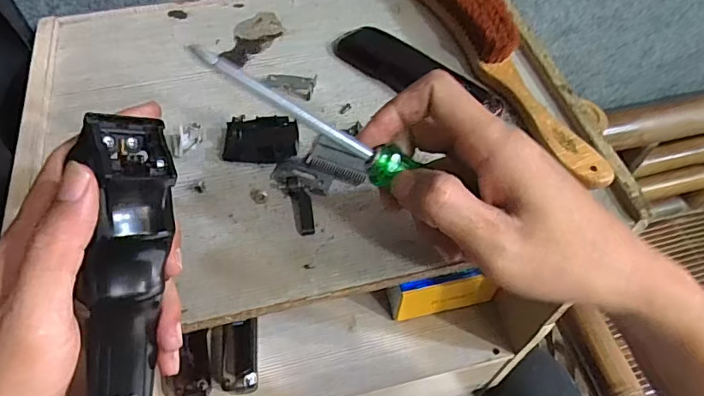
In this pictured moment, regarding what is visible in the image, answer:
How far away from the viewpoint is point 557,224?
0.719 feet

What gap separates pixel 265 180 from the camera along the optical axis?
0.341 metres

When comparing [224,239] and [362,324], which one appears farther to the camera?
[362,324]

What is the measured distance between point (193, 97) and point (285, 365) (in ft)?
1.007

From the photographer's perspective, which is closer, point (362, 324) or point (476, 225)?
point (476, 225)

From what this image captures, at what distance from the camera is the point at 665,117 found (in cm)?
70.2

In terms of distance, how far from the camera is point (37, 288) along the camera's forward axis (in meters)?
0.198

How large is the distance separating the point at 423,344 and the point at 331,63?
1.064ft

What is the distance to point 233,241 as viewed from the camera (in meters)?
0.316

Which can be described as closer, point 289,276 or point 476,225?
point 476,225

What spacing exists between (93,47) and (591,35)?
1.904 ft

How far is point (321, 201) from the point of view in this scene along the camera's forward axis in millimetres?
331

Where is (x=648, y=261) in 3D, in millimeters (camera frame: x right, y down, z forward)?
(137, 29, 232)

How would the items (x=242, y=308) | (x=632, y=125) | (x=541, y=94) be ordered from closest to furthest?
(x=242, y=308) → (x=541, y=94) → (x=632, y=125)

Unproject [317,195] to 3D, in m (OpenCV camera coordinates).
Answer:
(-0.023, -0.001, 0.333)

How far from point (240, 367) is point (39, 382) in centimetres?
33.4

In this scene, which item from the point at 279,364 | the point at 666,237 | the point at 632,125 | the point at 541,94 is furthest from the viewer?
the point at 666,237

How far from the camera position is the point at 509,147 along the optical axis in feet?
0.732

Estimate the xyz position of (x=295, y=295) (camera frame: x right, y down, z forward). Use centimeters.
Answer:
(-3.3, 5.8, 29.6)

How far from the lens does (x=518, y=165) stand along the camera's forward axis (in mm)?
221

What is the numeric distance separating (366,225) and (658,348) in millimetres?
171

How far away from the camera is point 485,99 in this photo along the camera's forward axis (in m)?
0.363
